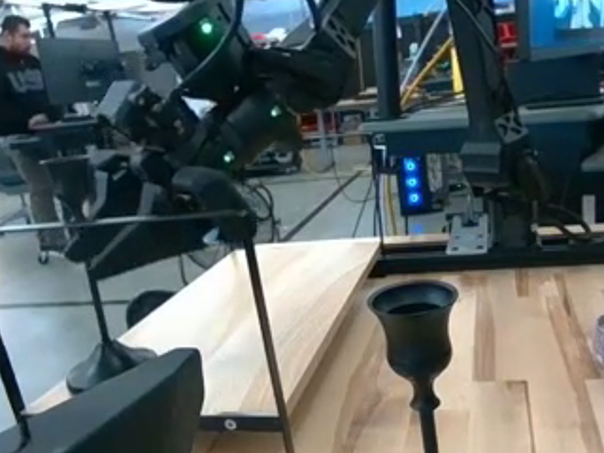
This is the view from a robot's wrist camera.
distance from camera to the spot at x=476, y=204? The depth is 83.9 centimeters.
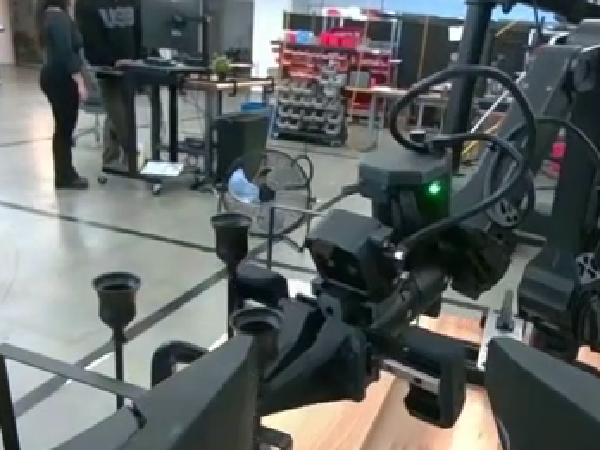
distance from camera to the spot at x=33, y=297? The depth is 265.0 centimeters.
